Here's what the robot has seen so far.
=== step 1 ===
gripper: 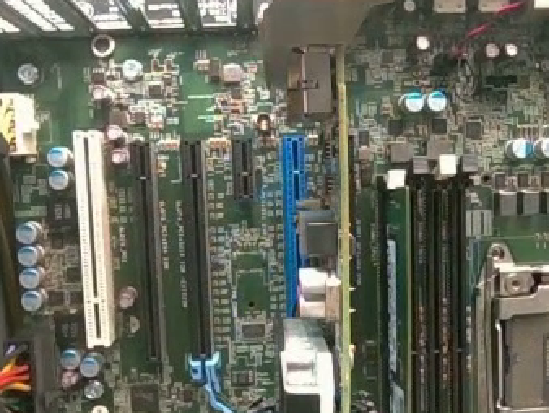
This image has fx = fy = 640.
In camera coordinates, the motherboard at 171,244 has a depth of 26.5 centimeters.
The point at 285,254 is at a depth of 26.7 centimeters.
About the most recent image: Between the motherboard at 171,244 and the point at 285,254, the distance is 4.7 centimeters.
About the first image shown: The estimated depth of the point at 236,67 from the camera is 26.4 centimeters.
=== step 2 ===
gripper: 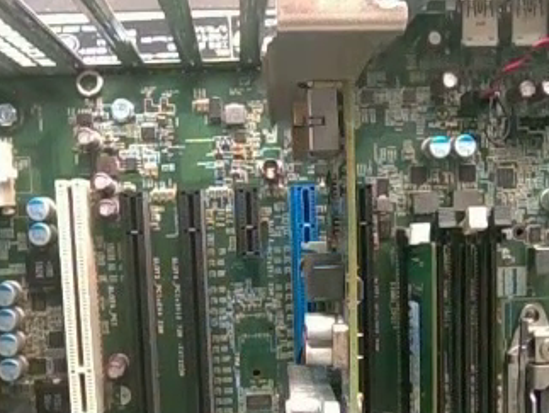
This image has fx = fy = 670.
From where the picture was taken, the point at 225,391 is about 24.6 centimeters away.
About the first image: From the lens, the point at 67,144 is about 26.1 centimeters away.
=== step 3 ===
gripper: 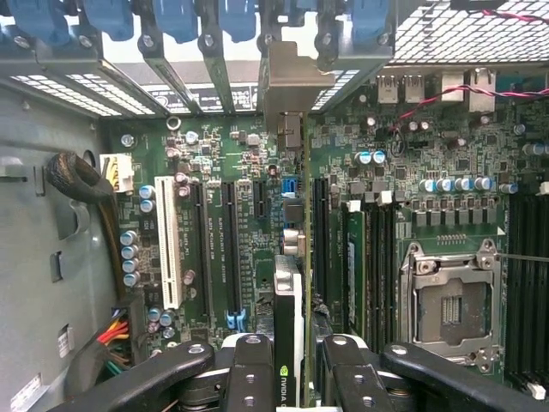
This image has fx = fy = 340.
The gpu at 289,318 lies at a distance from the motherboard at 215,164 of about 12.3 centimeters.
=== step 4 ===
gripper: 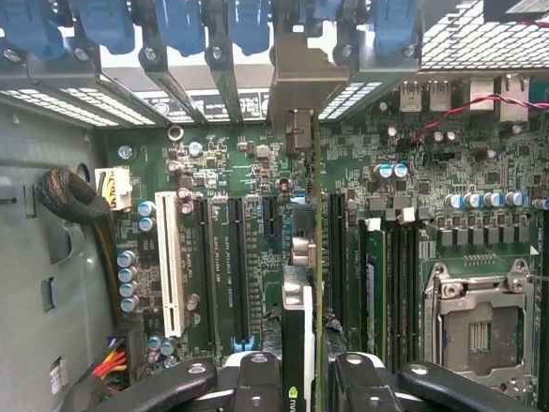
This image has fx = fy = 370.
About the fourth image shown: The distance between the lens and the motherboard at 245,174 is 22.6 centimeters.
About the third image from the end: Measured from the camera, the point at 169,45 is 23.6 centimeters away.
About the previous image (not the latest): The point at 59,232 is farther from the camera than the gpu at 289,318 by 3.2 centimeters.
